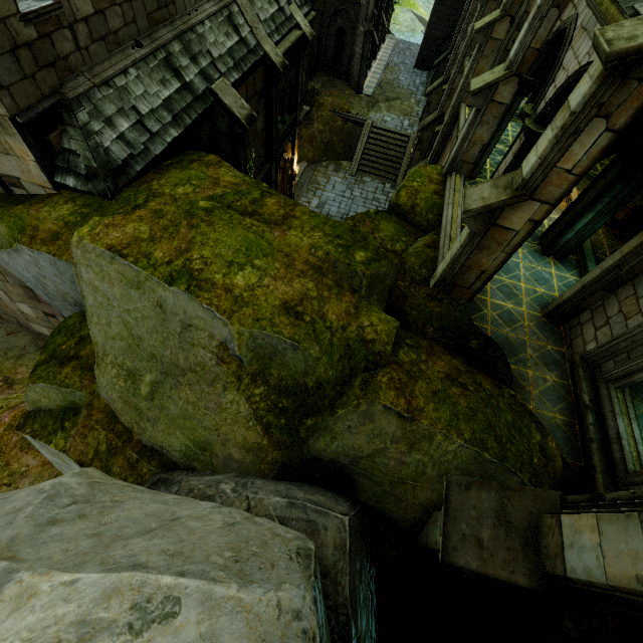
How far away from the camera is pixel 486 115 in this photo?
1024 cm

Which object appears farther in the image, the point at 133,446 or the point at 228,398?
the point at 133,446

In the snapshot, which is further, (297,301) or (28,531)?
(297,301)

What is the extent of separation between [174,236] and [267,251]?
1479mm

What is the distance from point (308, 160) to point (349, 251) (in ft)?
76.7

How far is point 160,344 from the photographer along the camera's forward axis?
5.12 m

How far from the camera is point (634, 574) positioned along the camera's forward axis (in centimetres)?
223

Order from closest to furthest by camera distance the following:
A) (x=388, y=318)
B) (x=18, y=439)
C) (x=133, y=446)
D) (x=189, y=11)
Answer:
1. (x=388, y=318)
2. (x=133, y=446)
3. (x=18, y=439)
4. (x=189, y=11)

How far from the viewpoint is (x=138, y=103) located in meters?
8.06

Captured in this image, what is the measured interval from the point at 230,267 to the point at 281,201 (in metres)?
2.14

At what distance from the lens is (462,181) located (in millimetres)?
11680

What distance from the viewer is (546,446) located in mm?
4816

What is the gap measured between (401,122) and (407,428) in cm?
2986

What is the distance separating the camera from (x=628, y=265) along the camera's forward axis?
6754 mm

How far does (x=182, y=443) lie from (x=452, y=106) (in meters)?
18.2

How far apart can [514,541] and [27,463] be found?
1129 centimetres

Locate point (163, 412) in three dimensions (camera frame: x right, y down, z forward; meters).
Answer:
(-2.66, 1.53, 5.40)

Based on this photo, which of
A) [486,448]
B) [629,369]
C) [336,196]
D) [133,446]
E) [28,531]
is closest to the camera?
[28,531]

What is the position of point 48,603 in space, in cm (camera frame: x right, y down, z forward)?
(-148, 153, 175)

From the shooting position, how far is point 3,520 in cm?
250

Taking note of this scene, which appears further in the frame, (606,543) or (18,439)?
(18,439)

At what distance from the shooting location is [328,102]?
87.9 feet

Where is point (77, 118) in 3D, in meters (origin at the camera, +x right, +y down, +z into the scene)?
(-5.21, -4.35, 6.88)
